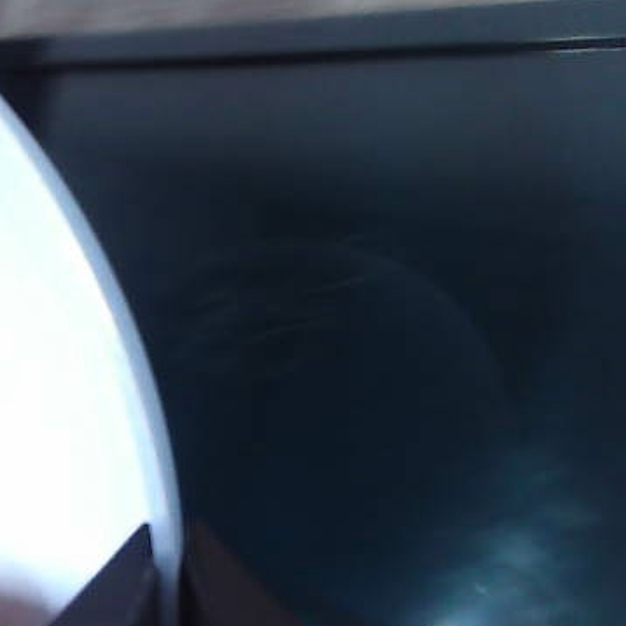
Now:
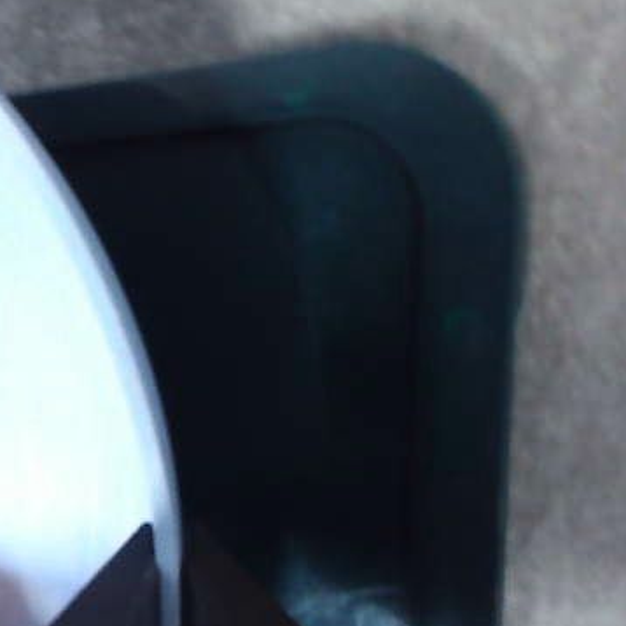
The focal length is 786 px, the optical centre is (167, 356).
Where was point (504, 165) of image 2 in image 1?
out of view
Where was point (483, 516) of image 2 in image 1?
out of view
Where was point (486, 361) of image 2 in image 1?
out of view
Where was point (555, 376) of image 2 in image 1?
out of view
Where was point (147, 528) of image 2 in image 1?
on the gripper
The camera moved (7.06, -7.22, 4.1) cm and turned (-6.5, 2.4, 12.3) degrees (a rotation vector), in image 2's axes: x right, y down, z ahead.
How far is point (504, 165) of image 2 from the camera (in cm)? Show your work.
In image 1: out of view, so can't triangulate
Depth by eye ≈ 10.7 cm
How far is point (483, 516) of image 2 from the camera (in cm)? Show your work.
In image 1: out of view, so can't triangulate
Depth by eye ≈ 11.3 cm
